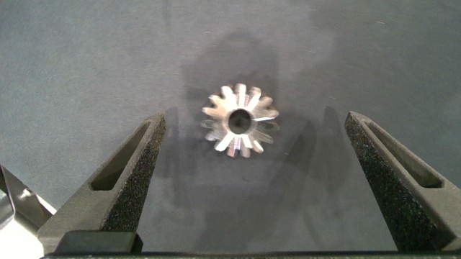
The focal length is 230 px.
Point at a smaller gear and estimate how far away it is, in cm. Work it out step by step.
Position in the image: (238, 130)
Opposite edges: (208, 118), (274, 122)
Apparent size = √((274 - 208)² + (122 - 118)²) = 66 px
Real size ≈ 3.9 cm
Distance = focal length × real size / apparent size = 230 × 3.9 / 66 = 13.6 cm
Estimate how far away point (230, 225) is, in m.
0.174
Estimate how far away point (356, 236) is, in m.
0.172
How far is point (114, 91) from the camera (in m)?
0.153
